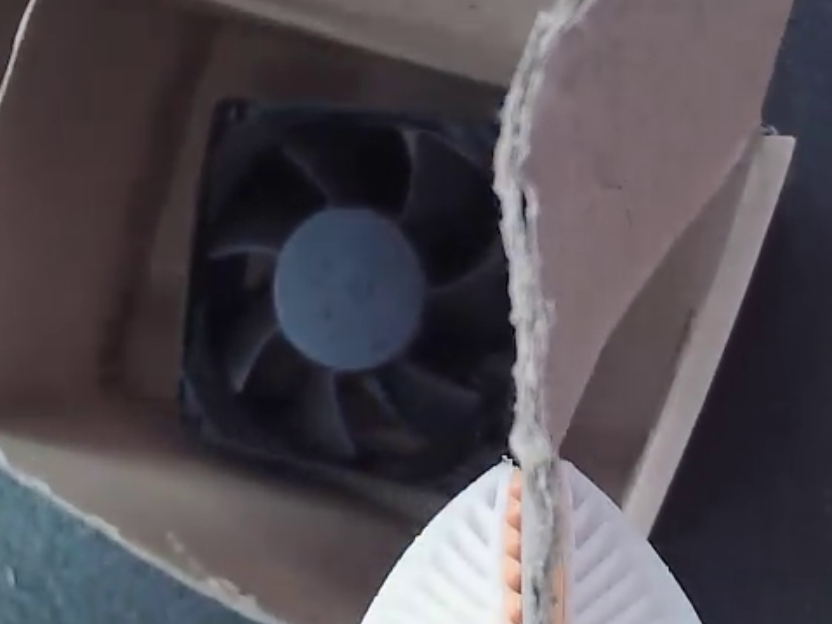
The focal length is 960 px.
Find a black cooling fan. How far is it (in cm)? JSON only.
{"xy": [351, 306], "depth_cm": 23.9}
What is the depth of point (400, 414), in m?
0.251
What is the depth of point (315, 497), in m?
0.255
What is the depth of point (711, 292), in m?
0.163
